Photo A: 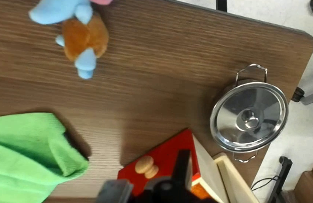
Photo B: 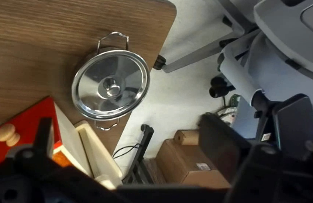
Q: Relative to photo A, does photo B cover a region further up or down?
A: down
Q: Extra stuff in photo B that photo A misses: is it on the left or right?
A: right
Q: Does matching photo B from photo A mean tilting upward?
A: no
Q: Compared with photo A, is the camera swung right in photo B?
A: yes
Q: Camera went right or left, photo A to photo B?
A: right
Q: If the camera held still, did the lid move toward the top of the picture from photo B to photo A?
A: no
